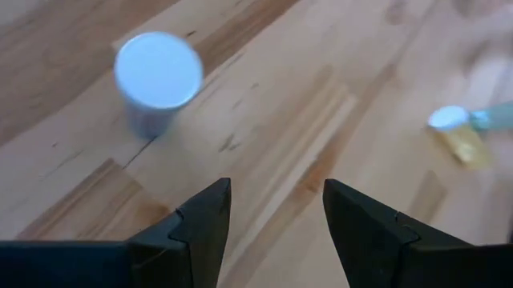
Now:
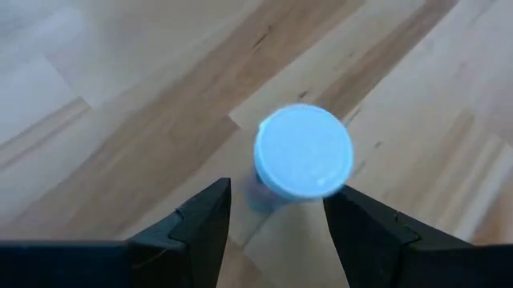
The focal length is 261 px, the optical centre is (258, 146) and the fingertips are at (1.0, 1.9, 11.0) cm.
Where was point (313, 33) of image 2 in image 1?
out of view
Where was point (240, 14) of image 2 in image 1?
out of view
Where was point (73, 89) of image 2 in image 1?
out of view
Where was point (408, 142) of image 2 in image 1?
[279, 85]
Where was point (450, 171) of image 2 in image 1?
[306, 112]
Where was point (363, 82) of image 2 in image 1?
[246, 30]
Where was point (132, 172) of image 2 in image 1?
out of view
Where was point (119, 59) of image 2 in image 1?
out of view
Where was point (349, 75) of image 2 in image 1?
[235, 22]
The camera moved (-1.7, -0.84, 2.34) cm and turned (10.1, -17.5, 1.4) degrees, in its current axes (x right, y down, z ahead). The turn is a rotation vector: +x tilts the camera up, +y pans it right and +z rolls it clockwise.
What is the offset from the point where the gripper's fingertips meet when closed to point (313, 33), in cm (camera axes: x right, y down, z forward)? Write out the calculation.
In image 1: out of view, so can't triangulate
Estimated depth: about 15.6 cm
Right of the camera = (x - centre x) * depth / focal length = (313 - 258) * 15.6 / 261 = 3.3 cm
Down from the camera = (y - centre y) * depth / focal length = (33 - 146) * 15.6 / 261 = -6.8 cm
Offset = (right, down, depth) - fingertips = (3.3, -6.8, 15.6) - (1.0, 1.9, 11.0) = (2.3, -8.7, 4.6) cm
If I closed now, would that point be between the fingertips? no
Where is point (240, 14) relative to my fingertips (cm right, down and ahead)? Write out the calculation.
In image 1: out of view, so can't triangulate
Estimated depth: about 15.2 cm
Right of the camera = (x - centre x) * depth / focal length = (240 - 258) * 15.2 / 261 = -1.0 cm
Down from the camera = (y - centre y) * depth / focal length = (14 - 146) * 15.2 / 261 = -7.7 cm
Offset = (right, down, depth) - fingertips = (-1.0, -7.7, 15.2) - (1.0, 1.9, 11.0) = (-2.0, -9.6, 4.2) cm
If I closed now, would that point be between the fingertips? no
